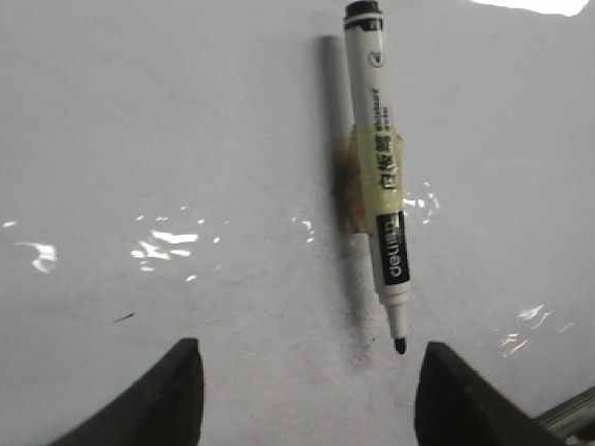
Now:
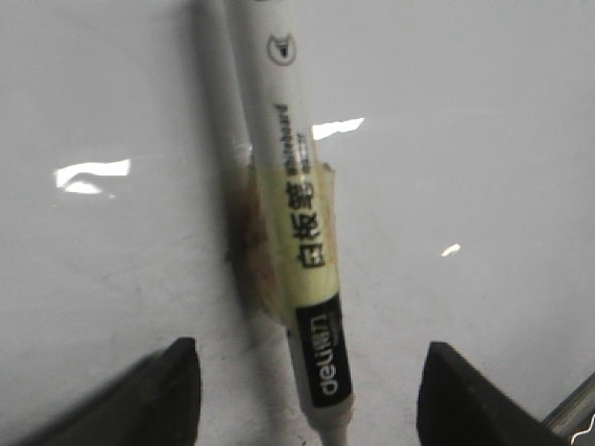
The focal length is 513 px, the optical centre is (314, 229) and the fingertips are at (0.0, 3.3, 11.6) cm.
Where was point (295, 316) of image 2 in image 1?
[375, 221]
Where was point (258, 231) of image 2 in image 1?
[354, 171]
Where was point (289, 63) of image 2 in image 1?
[380, 66]
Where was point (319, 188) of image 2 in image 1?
[394, 144]
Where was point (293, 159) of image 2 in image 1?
[380, 121]
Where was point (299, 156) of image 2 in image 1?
[383, 119]
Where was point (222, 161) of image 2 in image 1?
[334, 132]
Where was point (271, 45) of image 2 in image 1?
[371, 56]
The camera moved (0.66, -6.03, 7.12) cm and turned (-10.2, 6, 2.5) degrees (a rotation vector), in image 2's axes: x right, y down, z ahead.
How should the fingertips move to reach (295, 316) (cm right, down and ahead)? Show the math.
In image 1: (375, 221)
Lens distortion: small
With the camera's turn undone = (375, 221) rotated by (10.2, -6, -2.5) degrees = (319, 127)
Disparity in y = 127 − 316 = -189 px
Pixels from centre = 127 − 229 = -102 px
Depth = (focal length × move down − pixels from centre × move ahead) ÷ disparity = (513 × (-6.03) − (-102) × 7.12) ÷ (-189) = (-3093.39 − (-726.24)) ÷ (-189) = -2367.15 ÷ (-189) = 12.5 cm
Right of the camera = (x − centre x) × depth ÷ focal length = (295 − 314) × 12.5 ÷ 513 = -0.5 cm
Down from the camera = (y − centre y) × depth ÷ focal length = (316 − 229) × 12.5 ÷ 513 = 2.1 cm
Offset = (right, down, depth) − fingertips = (-0.5, 2.1, 12.5) − (0.0, 3.3, 11.6) = (-0.5, -1.2, 0.9) cm
If I closed now, would that point be between the fingertips? maybe
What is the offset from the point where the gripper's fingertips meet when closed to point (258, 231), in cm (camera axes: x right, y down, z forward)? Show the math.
In image 1: (354, 171)
Lens distortion: small
With the camera's turn undone = (354, 171) rotated by (10.2, -6, -2.5) degrees = (296, 75)
Disparity in y = 75 − 231 = -156 px
Pixels from centre = 75 − 229 = -154 px
Depth = (focal length × move down − pixels from centre × move ahead) ÷ disparity = (513 × (-6.03) − (-154) × 7.12) ÷ (-156) = (-3093.39 − (-1096.48)) ÷ (-156) = -1996.91 ÷ (-156) = 12.8 cm
Right of the camera = (x − centre x) × depth ÷ focal length = (258 − 314) × 12.8 ÷ 513 = -1.4 cm
Down from the camera = (y − centre y) × depth ÷ focal length = (231 − 229) × 12.8 ÷ 513 = 0.0 cm
Offset = (right, down, depth) − fingertips = (-1.4, 0.0, 12.8) − (0.0, 3.3, 11.6) = (-1.4, -3.3, 1.2) cm
If I closed now, would that point be between the fingertips? no
